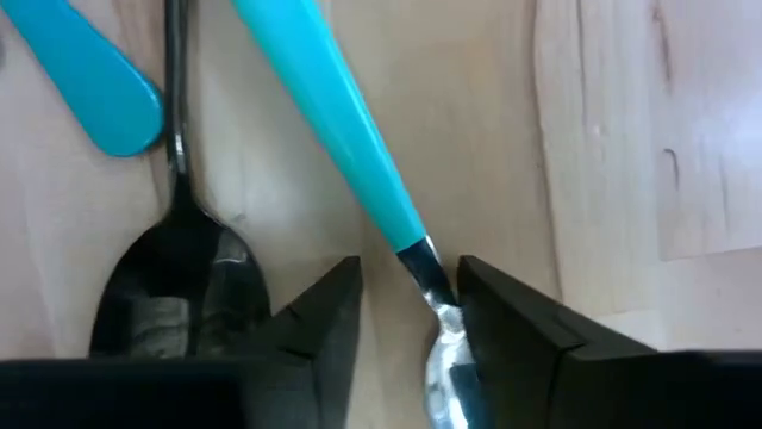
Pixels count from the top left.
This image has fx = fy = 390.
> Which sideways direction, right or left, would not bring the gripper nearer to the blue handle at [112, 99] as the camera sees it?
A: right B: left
A: right
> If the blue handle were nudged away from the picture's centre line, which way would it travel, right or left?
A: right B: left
B: left
